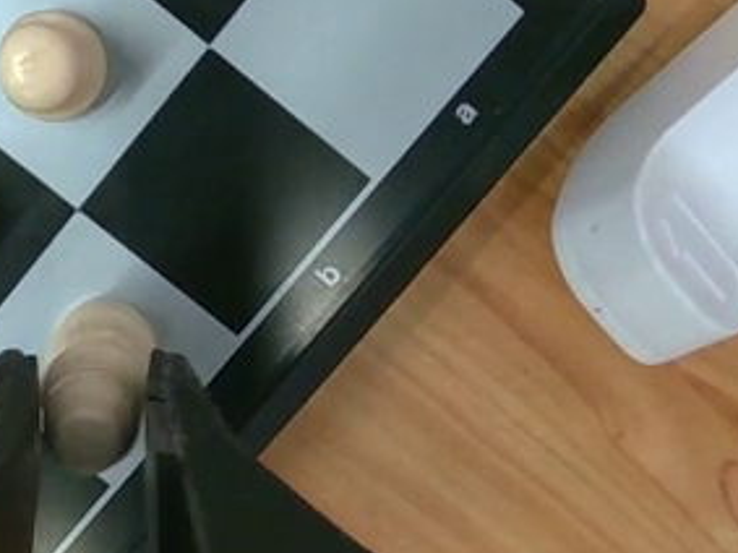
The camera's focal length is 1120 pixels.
- Along the optical axis, what's the offset from the spot at (335, 66) to the spot at (689, 538), in centimetres? No need to be exact.
- Roughly 5cm.
- Along the optical axis, what's the offset from the spot at (483, 136) to the spot at (663, 447), in centimetres? No need to be exact.
- Roughly 3cm.
- Along the optical axis, what's the offset from the spot at (228, 543) to the spot at (199, 301), in centimetres? No need to be exact.
- Roughly 9cm.
- Check: the spot at (434, 363) nearer than 30cm to camera?
- Yep
- What is the true 3D distance from the spot at (335, 66) to the spot at (689, 538), in centimetres? No need to be exact.
- Somewhere around 11cm.
- From the spot at (483, 136), how far is the spot at (434, 363), in centimetres? No need to be exact.
- Just about 4cm.
